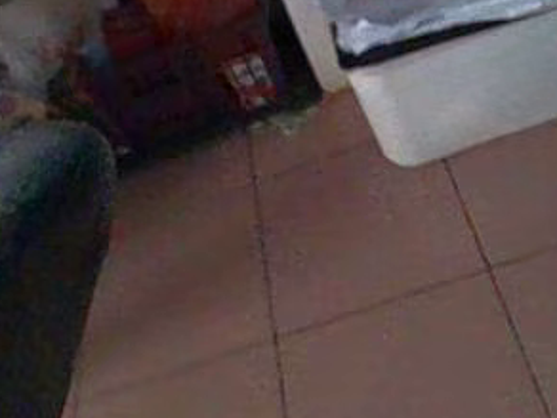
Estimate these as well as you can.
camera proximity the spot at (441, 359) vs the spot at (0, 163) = spot at (0, 163)
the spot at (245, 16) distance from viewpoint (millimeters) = 1152
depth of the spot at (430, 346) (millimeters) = 921
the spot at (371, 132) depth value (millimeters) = 1158
